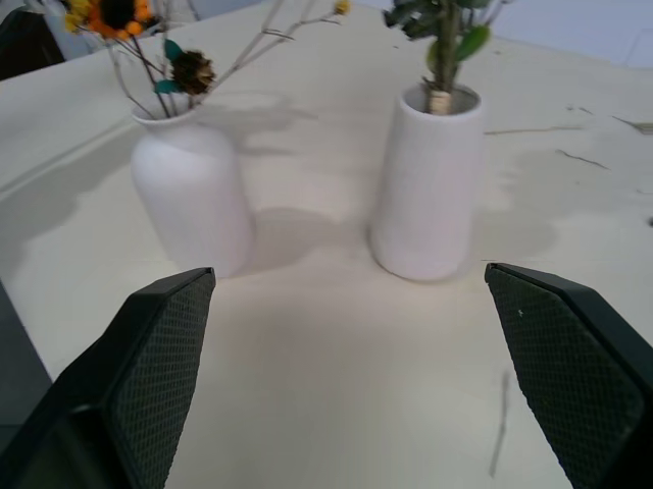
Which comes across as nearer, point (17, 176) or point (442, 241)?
point (442, 241)

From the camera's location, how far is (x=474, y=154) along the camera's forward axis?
10.45 inches

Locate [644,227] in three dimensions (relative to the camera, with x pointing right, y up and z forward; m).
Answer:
(0.298, 0.014, 0.367)

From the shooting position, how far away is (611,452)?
0.199 ft

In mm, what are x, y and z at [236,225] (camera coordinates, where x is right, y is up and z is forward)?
(-67, 13, 319)

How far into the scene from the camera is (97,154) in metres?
0.491

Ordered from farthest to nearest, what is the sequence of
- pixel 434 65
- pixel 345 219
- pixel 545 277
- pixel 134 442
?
pixel 345 219 > pixel 434 65 > pixel 545 277 > pixel 134 442

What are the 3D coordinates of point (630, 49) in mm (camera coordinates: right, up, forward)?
(463, 290, 599)

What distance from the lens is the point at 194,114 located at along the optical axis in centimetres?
26.5

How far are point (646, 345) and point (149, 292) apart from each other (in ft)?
0.279

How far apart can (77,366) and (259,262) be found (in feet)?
0.978

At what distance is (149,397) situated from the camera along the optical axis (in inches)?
2.54

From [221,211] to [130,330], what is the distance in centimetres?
24.2

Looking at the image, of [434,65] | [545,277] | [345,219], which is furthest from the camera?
[345,219]

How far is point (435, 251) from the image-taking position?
30.8cm

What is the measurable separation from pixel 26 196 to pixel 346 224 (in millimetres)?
352

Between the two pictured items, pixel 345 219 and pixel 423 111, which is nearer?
pixel 423 111

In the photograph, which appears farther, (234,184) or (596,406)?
(234,184)

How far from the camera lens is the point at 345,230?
1.251ft

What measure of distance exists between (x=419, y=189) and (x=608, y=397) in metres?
0.229

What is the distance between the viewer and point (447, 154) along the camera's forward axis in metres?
0.259

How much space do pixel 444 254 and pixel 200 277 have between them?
0.249 metres

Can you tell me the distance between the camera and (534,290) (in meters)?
0.082
